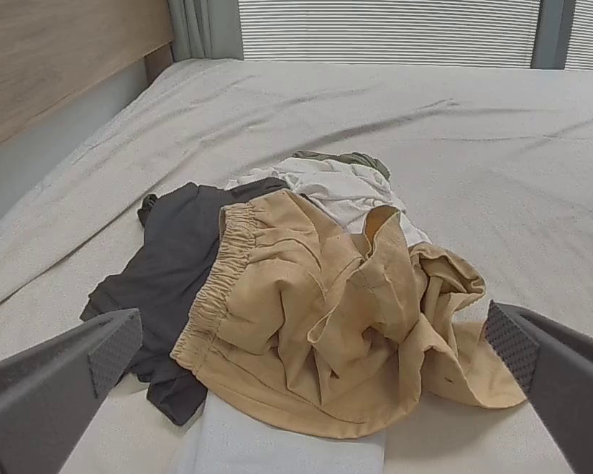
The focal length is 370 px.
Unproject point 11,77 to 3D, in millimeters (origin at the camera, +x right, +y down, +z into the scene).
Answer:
(-528, -255, 535)

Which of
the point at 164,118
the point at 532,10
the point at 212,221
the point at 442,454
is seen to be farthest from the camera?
the point at 532,10

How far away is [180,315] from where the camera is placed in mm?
388

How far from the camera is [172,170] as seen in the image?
0.663 m

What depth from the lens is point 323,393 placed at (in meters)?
0.331

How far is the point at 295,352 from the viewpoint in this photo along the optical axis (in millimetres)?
342

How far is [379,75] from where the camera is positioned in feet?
3.680

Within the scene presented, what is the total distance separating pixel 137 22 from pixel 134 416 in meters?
1.089

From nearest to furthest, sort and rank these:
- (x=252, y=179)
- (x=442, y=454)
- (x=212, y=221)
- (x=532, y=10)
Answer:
(x=442, y=454), (x=212, y=221), (x=252, y=179), (x=532, y=10)

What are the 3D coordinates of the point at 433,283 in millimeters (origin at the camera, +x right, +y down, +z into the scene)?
(137, 51, 372)

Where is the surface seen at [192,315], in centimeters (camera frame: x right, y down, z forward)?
(-9.0, 7.1, 33.1)

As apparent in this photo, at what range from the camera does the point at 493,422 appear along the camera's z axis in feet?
1.062

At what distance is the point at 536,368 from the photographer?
0.081 meters

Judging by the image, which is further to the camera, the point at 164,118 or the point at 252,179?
the point at 164,118

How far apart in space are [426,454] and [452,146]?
0.600m

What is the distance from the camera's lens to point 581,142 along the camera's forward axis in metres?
0.718

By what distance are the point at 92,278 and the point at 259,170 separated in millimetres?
317

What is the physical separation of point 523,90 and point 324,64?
2.255 ft

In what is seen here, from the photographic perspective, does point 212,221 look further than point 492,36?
No

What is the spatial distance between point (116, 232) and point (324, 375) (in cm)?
37.2

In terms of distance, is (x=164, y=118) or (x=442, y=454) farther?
(x=164, y=118)

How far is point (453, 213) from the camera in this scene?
0.567m

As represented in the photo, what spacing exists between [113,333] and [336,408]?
0.936 feet
